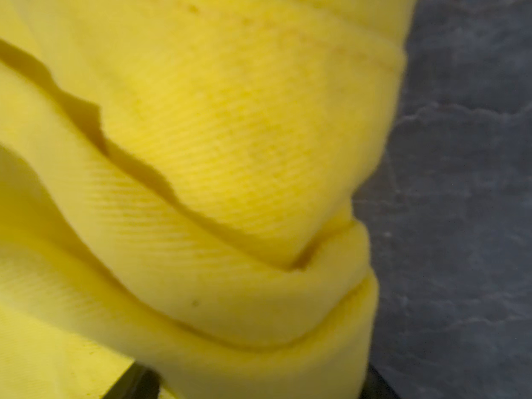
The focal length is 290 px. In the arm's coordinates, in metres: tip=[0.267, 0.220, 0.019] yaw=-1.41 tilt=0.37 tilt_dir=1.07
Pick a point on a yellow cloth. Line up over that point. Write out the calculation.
Yellow cloth: pixel (8, 123)
Where the gripper would land: (255, 351)
Offset right in the picture ≈ -0.066 m
Offset up in the picture ≈ 0.075 m
Picture right, in the arm's axes = (cos(yaw), sin(yaw)) = (cos(-1.41), sin(-1.41)) = (0.160, -0.987)
Picture up, in the arm's axes = (-sin(yaw), cos(yaw)) = (0.987, 0.160)
Move = offset right × picture right + offset up × picture up = -0.066 × (0.160, -0.987) + 0.075 × (0.987, 0.160) = (0.063, 0.077) m
New position = tip + move = (0.267, 0.220) + (0.063, 0.077) = (0.330, 0.297) m
Distance to move = √(0.063² + 0.077²) = 0.099 m
Lined up to begin with (within 0.02 m)? 0.099 ≥ 0.02, so no
